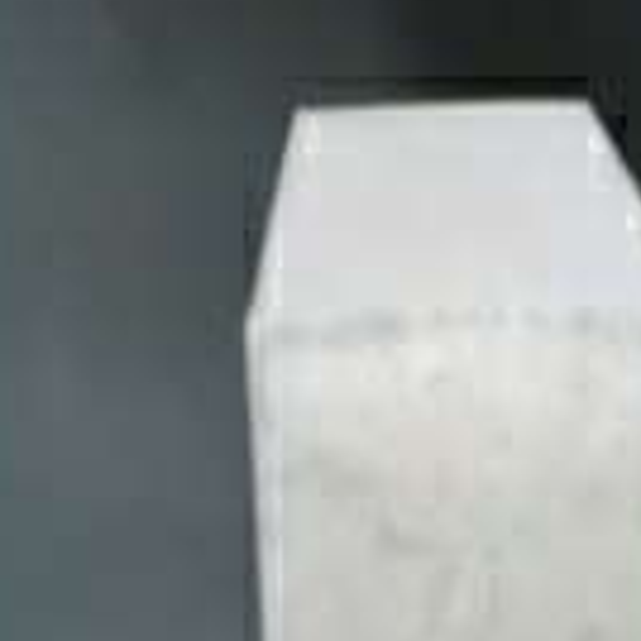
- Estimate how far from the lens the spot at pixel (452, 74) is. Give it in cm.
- Approx. 13.1cm
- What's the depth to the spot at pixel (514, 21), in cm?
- Approx. 12.9cm
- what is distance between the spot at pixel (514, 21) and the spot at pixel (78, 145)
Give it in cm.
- Approx. 7.8cm
